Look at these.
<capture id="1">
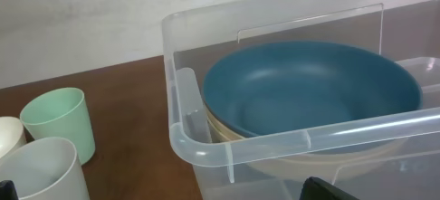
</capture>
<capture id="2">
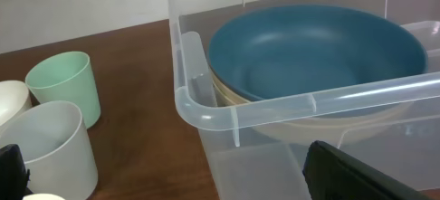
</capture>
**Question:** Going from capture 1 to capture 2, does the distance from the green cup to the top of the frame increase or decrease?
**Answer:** decrease

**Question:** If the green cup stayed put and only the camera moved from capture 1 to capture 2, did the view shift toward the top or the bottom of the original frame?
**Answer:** the bottom

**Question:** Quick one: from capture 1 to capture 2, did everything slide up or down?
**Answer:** up

